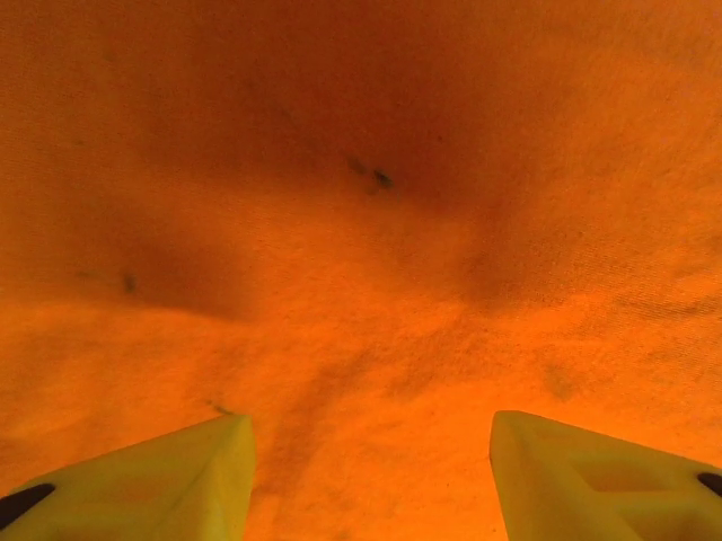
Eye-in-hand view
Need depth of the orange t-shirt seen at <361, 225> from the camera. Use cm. 10.7 centimeters
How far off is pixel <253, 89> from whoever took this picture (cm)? 9.3 centimeters
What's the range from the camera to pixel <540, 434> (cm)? 7.7 centimeters
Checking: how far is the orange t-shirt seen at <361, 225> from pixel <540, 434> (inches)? 2.3 inches
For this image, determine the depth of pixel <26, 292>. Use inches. 4.1 inches
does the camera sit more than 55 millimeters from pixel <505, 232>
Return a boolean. true
